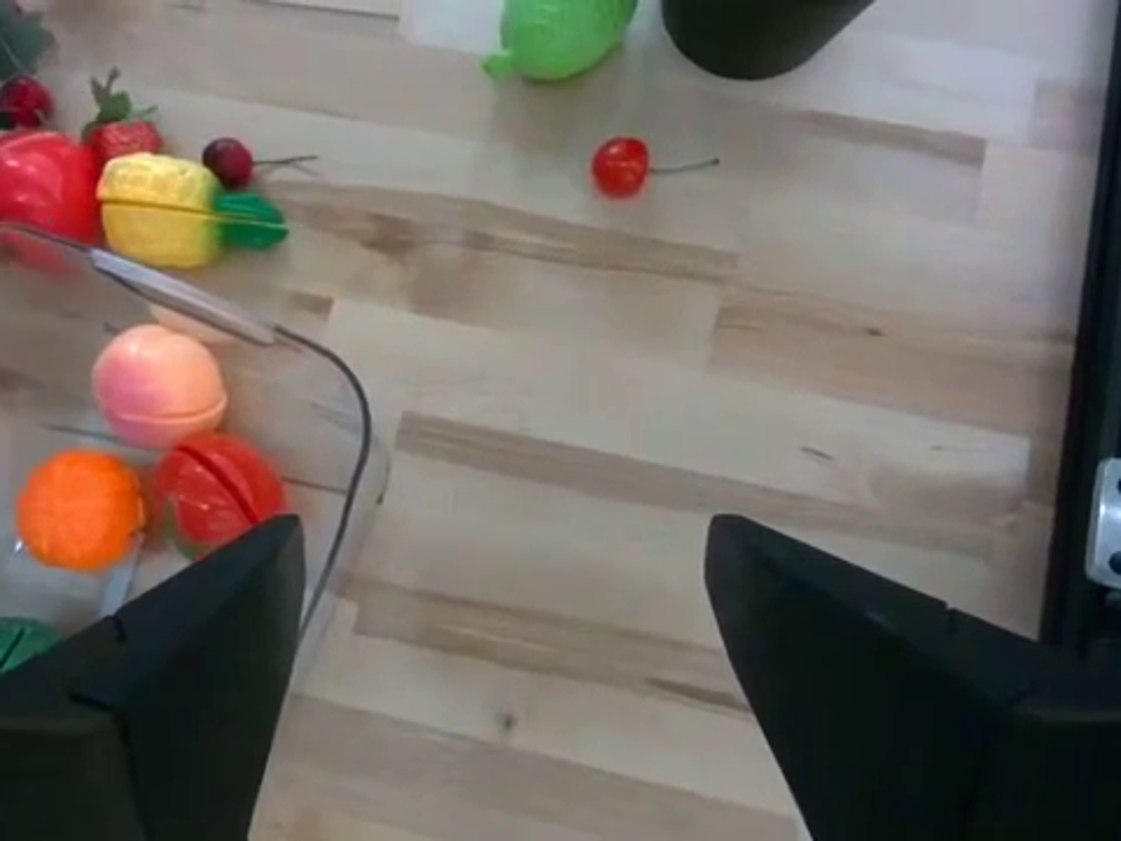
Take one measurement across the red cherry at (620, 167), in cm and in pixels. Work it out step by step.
True size ≈ 2.5 cm
Edges: (620, 138), (620, 197)
Size in the image = 197 - 138 = 59 px
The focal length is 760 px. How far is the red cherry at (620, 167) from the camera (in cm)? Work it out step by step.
Distance from the camera = focal length × true size / size in the image = 760 × 2.5 / 59 = 32.2 cm
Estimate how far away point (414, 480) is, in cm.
34.0
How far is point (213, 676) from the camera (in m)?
0.07
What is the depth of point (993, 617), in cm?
31.3
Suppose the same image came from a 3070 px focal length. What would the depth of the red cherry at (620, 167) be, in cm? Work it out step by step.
Distance from the camera = focal length × true size / size in the image = 3070 × 2.5 / 59 = 130.1 cm
